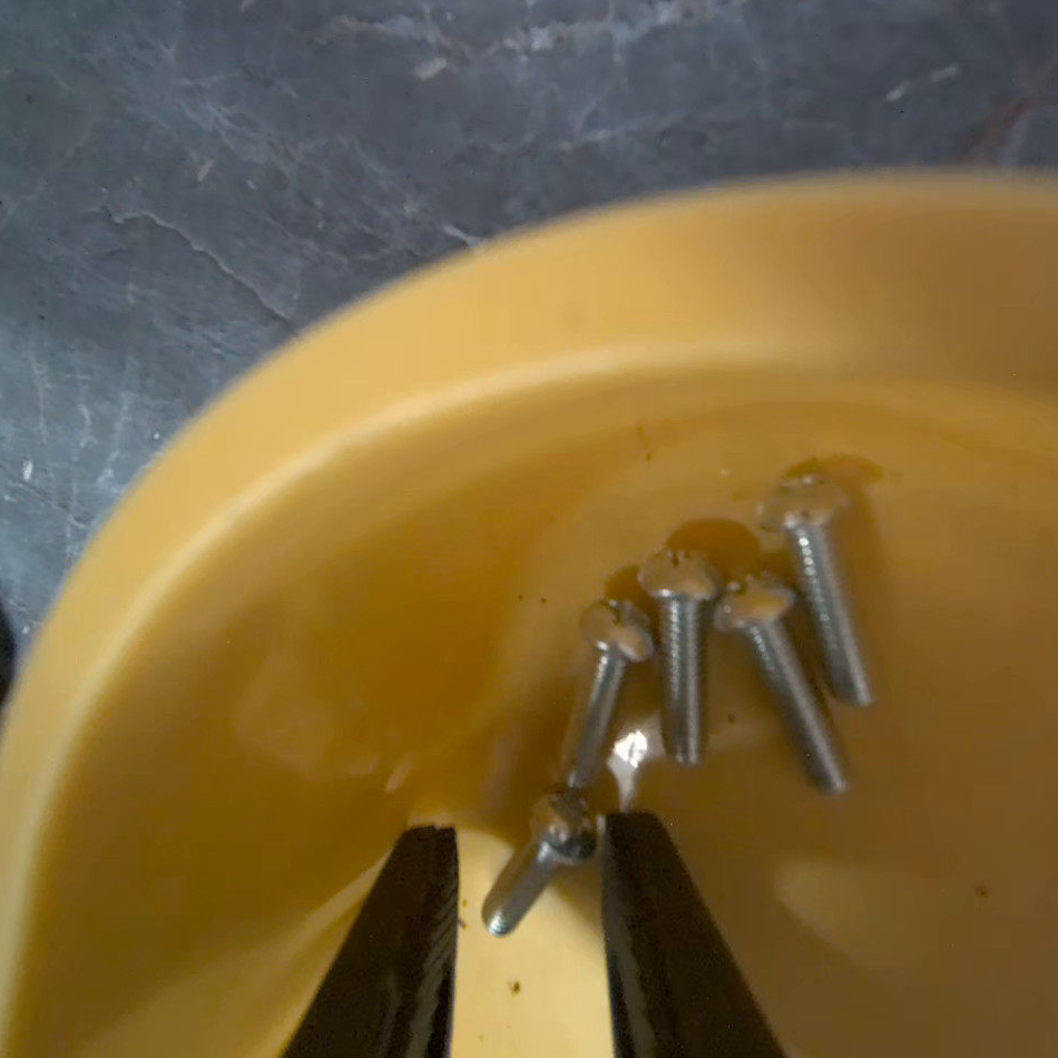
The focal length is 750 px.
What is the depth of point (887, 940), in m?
0.088
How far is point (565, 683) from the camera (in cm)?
9.6
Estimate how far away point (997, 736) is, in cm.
8.1
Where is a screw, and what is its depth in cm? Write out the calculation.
Position in the image: (758, 600)
Edges: (739, 582), (842, 755)
Size in the image = sqrt((842 - 739)**2 + (755 - 582)**2) = 201 px
Actual size ~ 2.2 cm
Depth = focal length * actual size / size in the image = 750 * 2.2 / 201 = 8.2 cm
